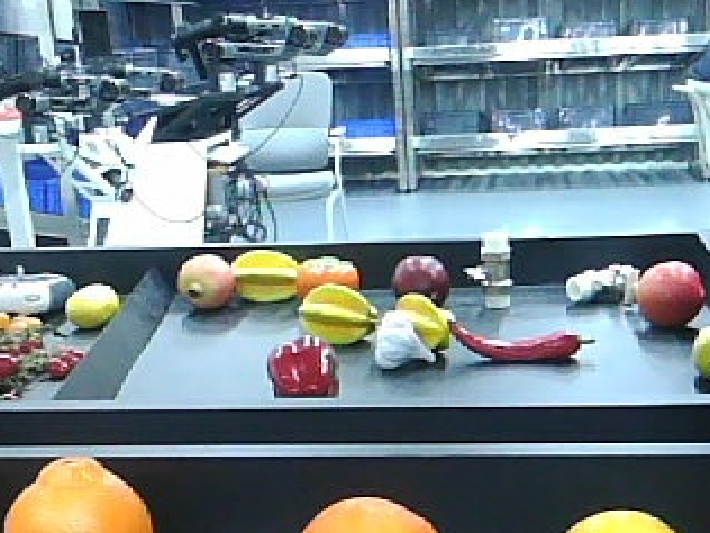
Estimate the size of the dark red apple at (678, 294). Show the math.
Real size ≈ 7.6 cm
Endpoints: (636, 294), (704, 294)
Size in the image = 704 - 636 = 68 px
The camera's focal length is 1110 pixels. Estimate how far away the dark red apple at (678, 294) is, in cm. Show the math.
Distance = focal length × real size / size in the image = 1110 × 7.6 / 68 = 124.1 cm
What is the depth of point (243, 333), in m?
1.415
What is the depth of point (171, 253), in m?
1.589
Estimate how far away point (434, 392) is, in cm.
115.4
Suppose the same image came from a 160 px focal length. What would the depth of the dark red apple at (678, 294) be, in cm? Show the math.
Distance = focal length × real size / size in the image = 160 × 7.6 / 68 = 17.9 cm
